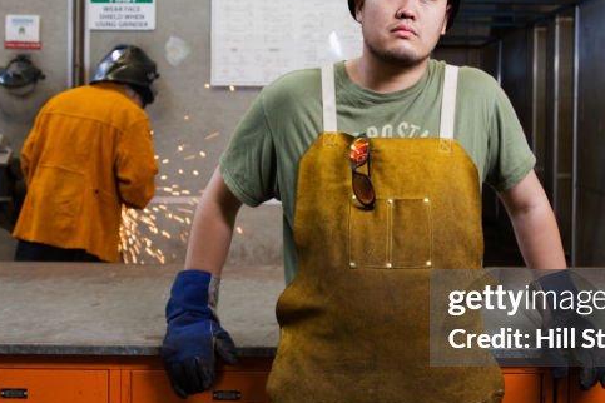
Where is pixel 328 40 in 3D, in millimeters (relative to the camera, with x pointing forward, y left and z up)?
(4196, -129, 789)

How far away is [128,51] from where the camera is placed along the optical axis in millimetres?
3939

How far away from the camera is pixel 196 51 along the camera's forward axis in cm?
427

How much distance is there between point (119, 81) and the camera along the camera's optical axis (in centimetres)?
384

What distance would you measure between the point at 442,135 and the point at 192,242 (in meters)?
0.60

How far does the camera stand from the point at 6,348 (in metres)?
2.00

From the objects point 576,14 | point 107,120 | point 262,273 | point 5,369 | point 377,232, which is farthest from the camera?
point 576,14

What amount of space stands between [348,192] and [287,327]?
0.30 meters

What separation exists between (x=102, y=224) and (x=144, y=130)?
1.46ft

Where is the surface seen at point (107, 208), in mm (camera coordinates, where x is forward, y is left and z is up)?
(3751, 849, -28)

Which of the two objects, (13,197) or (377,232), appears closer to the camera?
(377,232)

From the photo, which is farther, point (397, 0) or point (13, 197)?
point (13, 197)

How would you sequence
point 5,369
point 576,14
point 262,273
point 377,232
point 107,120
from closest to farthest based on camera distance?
point 377,232
point 5,369
point 262,273
point 107,120
point 576,14

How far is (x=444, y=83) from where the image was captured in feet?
5.53

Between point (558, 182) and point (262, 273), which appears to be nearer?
point (262, 273)

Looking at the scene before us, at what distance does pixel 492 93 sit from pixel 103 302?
1314 millimetres

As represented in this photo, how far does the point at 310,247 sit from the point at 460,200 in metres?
0.30

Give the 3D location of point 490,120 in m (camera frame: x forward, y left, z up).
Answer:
(1.72, -0.38, 0.16)

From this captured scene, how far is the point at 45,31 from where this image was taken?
4.30 metres

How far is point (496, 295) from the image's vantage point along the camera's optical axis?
6.82 ft

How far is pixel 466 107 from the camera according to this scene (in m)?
1.69

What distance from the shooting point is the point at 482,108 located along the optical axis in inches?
67.2

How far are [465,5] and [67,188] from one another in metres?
4.06
